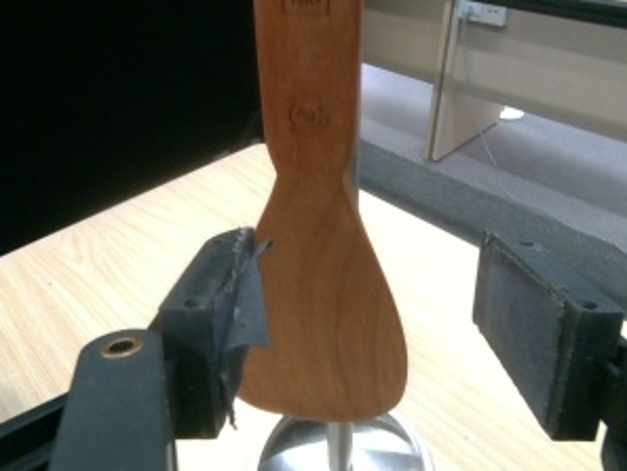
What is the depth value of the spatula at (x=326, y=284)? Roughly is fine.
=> 16cm
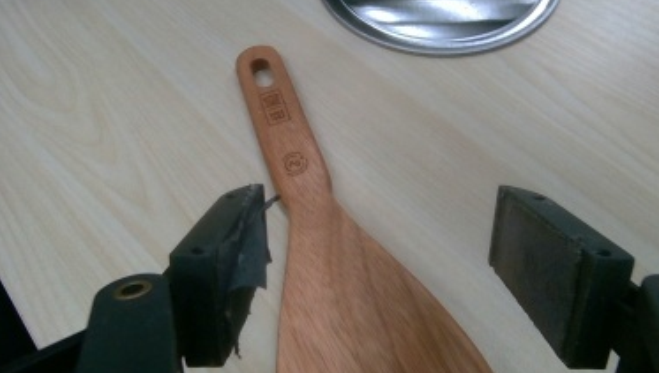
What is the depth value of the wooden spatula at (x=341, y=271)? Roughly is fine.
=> 15cm
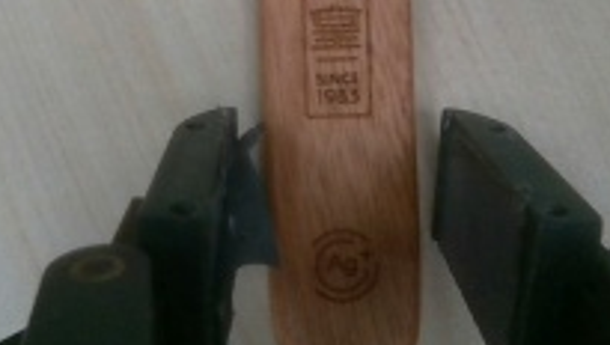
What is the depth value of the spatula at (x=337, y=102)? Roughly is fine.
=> 10cm
